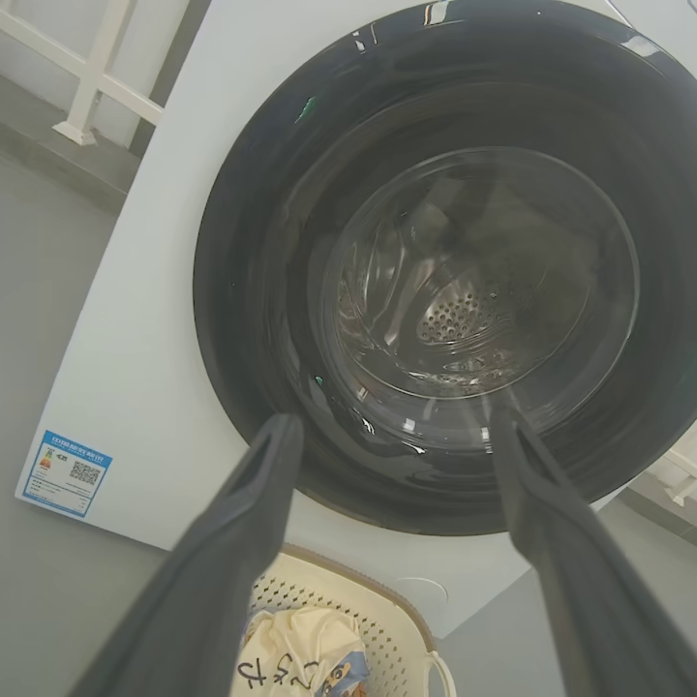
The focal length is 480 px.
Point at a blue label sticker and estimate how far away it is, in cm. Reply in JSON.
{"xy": [71, 466], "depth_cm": 48.8}
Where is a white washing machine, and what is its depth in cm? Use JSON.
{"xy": [449, 216], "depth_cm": 43.0}
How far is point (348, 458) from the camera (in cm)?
48.0
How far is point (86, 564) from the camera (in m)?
0.526
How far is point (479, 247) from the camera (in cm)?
45.3
